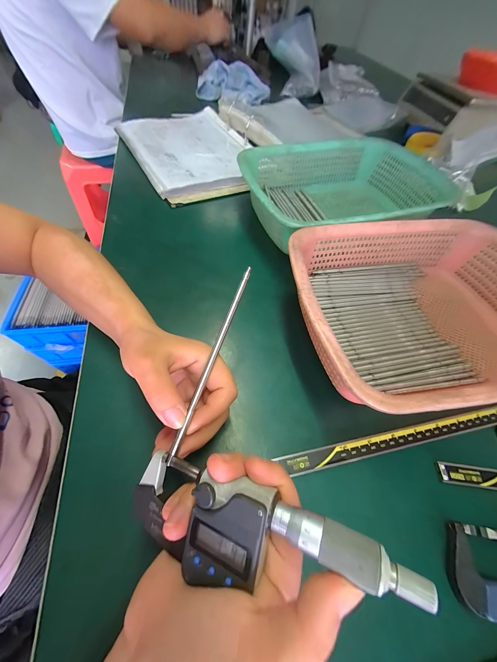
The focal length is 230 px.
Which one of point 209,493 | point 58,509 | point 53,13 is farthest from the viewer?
point 53,13

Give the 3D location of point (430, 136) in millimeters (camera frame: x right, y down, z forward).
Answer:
(407, -435, 518)

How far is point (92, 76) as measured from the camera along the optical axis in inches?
27.73

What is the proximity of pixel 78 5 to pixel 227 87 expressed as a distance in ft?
1.237

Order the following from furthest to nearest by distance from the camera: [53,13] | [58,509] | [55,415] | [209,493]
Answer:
1. [53,13]
2. [55,415]
3. [58,509]
4. [209,493]

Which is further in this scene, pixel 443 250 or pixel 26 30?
pixel 26 30

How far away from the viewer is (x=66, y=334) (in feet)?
2.469

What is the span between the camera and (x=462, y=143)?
50.3cm

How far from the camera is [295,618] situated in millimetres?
96

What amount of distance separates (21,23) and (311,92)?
2.624 feet

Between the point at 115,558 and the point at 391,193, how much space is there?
61.3 centimetres

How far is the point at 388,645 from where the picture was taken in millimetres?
163

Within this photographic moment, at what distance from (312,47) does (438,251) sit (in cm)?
73.0

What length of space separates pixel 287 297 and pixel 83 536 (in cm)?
30.1

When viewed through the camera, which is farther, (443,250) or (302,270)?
(443,250)

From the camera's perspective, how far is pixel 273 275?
0.335 m

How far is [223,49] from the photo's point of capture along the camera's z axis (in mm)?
751

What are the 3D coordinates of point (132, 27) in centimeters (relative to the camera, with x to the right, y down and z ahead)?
(-34.3, -89.8, 68.5)

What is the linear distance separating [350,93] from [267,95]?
0.924 ft

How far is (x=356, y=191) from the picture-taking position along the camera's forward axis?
0.464m

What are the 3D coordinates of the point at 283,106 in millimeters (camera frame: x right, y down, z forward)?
(94, -596, 615)

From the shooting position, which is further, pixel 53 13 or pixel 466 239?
pixel 53 13

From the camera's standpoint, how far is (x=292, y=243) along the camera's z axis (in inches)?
10.11
